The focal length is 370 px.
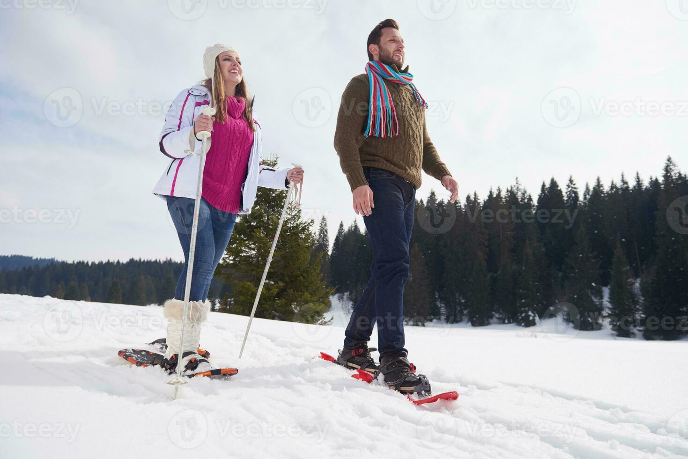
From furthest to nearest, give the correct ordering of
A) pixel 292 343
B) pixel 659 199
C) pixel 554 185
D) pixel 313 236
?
pixel 554 185 > pixel 659 199 > pixel 313 236 > pixel 292 343

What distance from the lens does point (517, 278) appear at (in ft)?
125

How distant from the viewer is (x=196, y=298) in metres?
2.39

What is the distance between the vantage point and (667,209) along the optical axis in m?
35.4

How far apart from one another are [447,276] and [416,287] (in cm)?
545

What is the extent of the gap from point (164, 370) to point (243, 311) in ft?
39.8

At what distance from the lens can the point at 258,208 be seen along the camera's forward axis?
1470 cm

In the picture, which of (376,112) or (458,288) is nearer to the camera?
(376,112)

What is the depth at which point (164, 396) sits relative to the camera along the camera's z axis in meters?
1.67

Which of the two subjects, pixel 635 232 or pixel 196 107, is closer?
pixel 196 107

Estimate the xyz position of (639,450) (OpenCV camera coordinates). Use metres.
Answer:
(1.15, 0.86, 1.44)

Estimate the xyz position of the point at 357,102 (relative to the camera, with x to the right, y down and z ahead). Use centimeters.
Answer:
(9, -89, 259)

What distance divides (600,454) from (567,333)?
35.9 m

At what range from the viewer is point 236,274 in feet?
47.3

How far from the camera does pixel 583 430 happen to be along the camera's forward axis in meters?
1.60

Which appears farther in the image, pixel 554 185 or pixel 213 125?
pixel 554 185

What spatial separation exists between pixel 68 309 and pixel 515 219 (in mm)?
47450

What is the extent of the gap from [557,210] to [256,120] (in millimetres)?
50406

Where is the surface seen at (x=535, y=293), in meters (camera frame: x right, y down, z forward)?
(19.13, 6.43, 37.16)

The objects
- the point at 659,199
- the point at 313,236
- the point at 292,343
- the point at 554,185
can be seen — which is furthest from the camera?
the point at 554,185

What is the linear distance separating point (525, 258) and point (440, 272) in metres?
10.2

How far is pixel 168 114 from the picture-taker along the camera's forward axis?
7.90 ft

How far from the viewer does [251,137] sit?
2.76m
